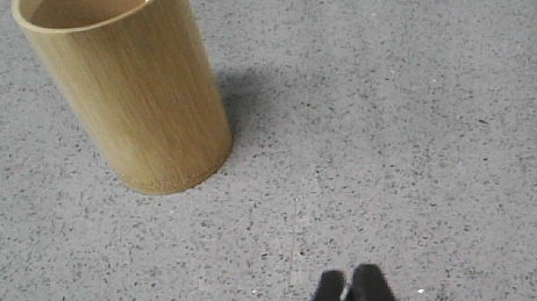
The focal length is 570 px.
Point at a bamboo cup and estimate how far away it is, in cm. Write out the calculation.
Position in the image: (124, 57)
Edge pixels: (71, 106), (197, 26)
Size in the image = sqrt((197 - 71)**2 + (106 - 26)**2) = 149 px
Real size ~ 7.8 cm
Distance from the camera = focal length * real size / size in the image = 570 * 7.8 / 149 = 29.8 cm
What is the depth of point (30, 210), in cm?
36.1
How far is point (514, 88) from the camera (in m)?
0.40
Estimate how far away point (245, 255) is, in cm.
32.8
